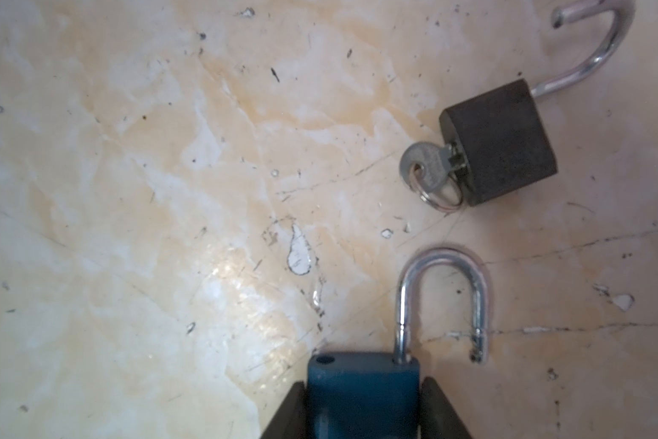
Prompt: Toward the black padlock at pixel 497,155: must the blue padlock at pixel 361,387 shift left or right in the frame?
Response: Right

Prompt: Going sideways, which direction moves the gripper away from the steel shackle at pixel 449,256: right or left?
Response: Left

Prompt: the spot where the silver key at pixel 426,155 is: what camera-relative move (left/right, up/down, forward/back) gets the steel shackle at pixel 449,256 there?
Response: Left: 0.010 m, up: 0.032 m and back: 0.006 m

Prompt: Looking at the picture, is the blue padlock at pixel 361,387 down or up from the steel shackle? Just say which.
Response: Down

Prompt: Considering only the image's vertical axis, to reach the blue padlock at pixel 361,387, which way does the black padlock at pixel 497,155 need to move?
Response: Down

